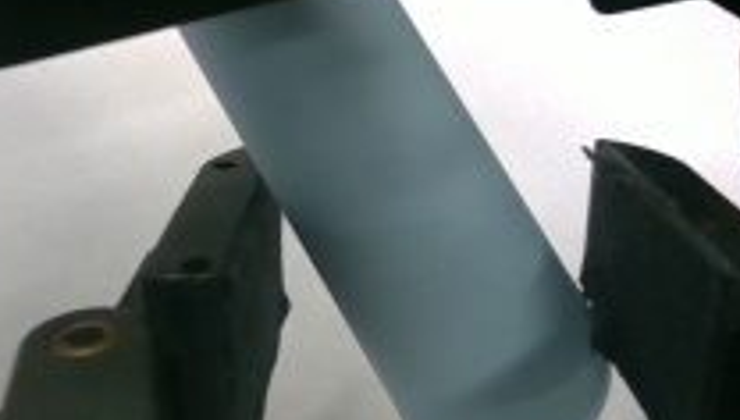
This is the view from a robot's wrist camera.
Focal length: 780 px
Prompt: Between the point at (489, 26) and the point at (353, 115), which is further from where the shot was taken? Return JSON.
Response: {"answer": "point at (489, 26)"}

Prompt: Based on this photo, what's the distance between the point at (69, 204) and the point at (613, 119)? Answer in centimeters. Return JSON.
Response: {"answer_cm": 18.8}

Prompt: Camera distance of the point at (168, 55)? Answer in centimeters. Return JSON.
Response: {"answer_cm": 21.1}

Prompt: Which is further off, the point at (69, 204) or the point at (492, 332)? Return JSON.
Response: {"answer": "point at (69, 204)"}

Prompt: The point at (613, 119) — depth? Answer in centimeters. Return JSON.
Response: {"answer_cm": 27.2}

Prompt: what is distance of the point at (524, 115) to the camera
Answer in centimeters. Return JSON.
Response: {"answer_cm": 25.4}

